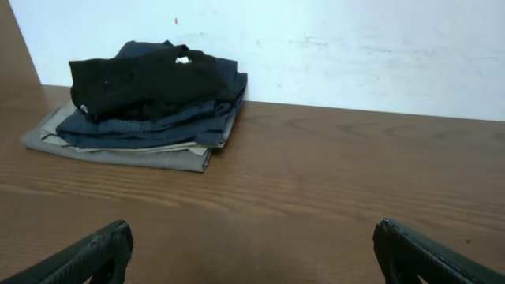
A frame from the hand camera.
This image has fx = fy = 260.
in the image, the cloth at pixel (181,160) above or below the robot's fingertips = above
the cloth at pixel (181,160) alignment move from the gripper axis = 0.103 m to the left and 0.111 m down
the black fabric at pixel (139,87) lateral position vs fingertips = 0.169 m to the left
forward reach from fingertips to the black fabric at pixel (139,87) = 0.300 m
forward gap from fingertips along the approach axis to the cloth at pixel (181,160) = 0.245 m
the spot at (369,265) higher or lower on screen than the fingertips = lower
